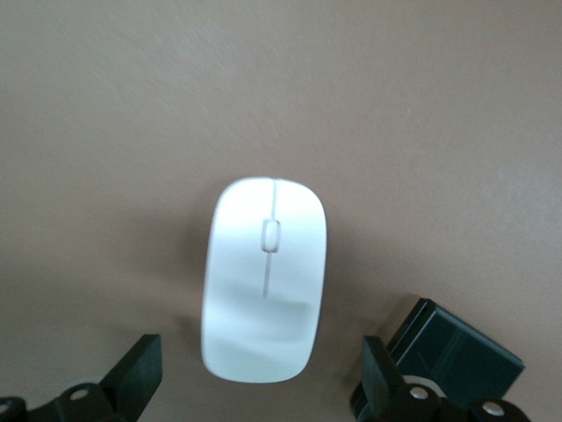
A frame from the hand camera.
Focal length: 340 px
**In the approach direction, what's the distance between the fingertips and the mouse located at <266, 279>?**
14 mm

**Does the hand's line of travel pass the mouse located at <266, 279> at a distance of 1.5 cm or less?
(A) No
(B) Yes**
A

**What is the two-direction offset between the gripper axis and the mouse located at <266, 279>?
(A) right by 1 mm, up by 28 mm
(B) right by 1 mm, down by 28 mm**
A

